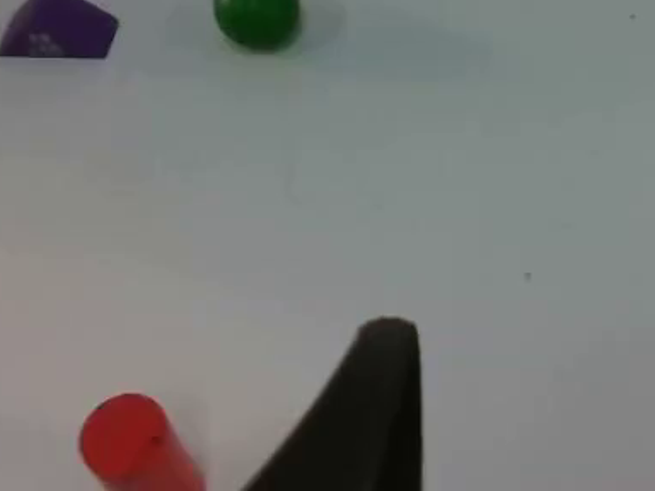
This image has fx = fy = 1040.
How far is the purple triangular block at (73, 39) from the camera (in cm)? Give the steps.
Physical span ≈ 5.1 cm
Edges: (13, 13), (107, 55)
Span in the image = √((107 − 13)² + (55 − 13)²) = 103 px
Distance = focal length × physical span ÷ span in the image = 1040 × 5.1 ÷ 103 = 51.5 cm
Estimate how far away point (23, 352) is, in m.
0.433
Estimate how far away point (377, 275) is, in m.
0.450
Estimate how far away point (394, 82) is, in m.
0.523
